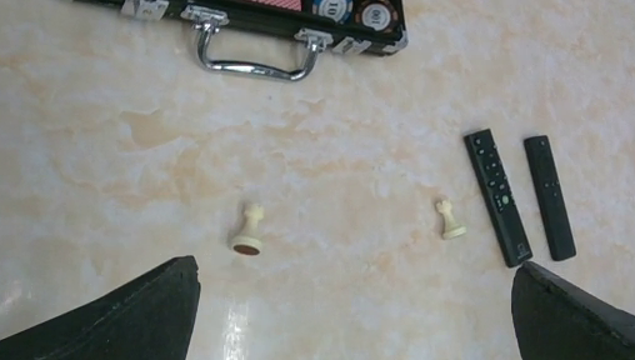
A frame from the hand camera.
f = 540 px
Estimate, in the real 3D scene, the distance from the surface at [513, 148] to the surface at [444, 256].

17.9 cm

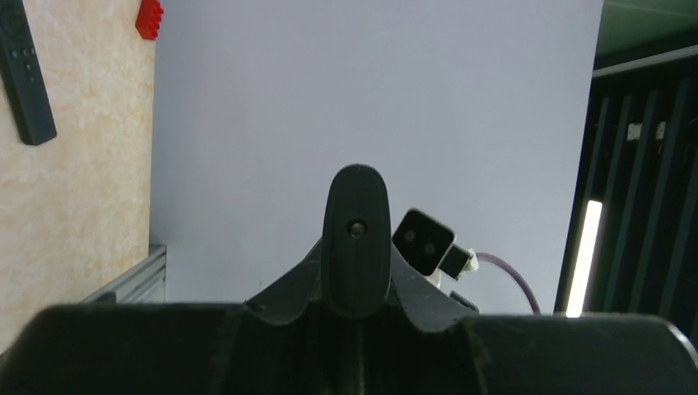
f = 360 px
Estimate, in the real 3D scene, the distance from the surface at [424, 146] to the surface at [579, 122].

38.2 cm

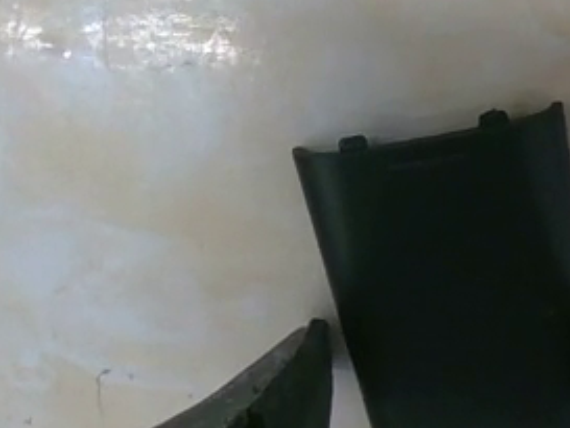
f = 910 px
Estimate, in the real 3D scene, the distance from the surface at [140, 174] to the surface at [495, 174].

5.3 cm

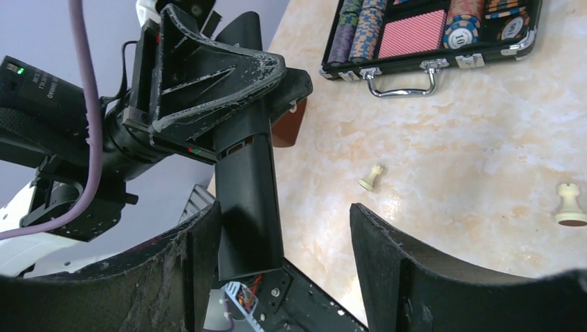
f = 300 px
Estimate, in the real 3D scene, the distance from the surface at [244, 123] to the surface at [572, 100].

35.4 cm

